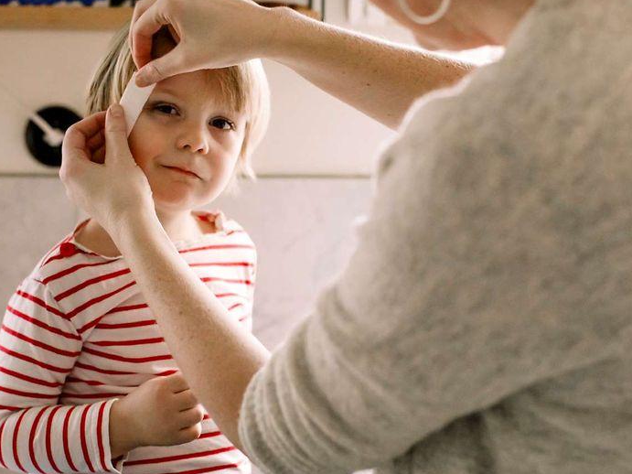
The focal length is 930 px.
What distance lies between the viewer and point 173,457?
103cm

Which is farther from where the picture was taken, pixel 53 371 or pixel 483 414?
pixel 53 371

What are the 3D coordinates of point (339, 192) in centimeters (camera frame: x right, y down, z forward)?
(4, -8, 162)

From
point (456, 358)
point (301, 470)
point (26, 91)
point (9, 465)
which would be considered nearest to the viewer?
point (456, 358)

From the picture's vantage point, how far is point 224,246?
1162mm

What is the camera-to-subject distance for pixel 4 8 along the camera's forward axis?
1.42m

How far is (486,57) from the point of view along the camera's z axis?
140cm

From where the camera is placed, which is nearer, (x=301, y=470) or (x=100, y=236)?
(x=301, y=470)

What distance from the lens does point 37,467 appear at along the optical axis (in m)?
0.94

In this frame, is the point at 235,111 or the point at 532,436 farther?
the point at 235,111

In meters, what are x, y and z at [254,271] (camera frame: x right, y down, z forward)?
(-0.08, 0.04, 1.21)

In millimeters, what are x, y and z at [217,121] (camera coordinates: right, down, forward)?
(-112, -131, 1055)

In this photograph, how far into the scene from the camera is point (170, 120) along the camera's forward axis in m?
1.02

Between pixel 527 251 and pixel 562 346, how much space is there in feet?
0.19

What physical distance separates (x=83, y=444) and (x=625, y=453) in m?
0.57

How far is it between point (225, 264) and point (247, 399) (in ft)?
1.80

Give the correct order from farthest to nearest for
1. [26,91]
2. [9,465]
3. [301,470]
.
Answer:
1. [26,91]
2. [9,465]
3. [301,470]

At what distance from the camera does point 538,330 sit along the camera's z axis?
494 mm

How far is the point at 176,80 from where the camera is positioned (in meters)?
1.01

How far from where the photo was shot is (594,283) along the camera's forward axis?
0.49 m

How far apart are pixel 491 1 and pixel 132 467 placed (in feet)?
2.17

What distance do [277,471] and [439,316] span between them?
7.2 inches

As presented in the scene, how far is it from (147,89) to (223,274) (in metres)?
0.30
